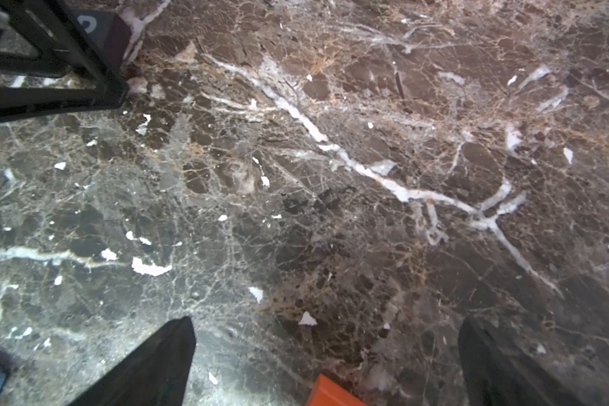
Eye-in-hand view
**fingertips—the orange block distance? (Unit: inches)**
1.7 in

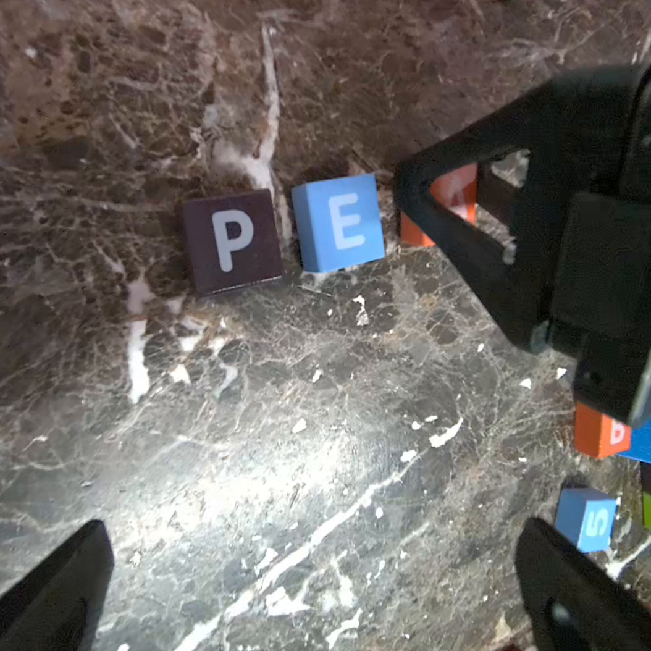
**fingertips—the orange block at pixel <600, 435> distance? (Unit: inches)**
8.5 in

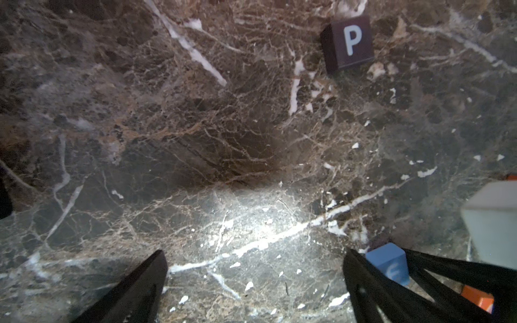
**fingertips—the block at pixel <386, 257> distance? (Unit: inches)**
5.4 in

